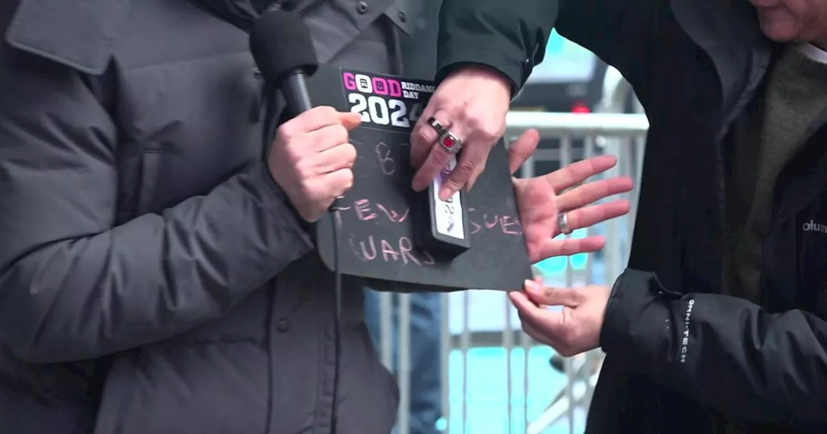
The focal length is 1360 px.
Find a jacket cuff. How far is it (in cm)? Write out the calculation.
Location: (637, 320)
Edges: (634, 365), (639, 271)
Span in pixels = sqrt((639 - 634)^2 + (365 - 271)^2) = 94 px
Real span ≈ 10.5 cm
Distance from the camera = focal length * real span / span in pixels = 1360 * 10.5 / 94 = 151.9 cm
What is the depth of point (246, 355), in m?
1.431
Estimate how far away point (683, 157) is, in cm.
160.2
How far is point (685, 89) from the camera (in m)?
1.610
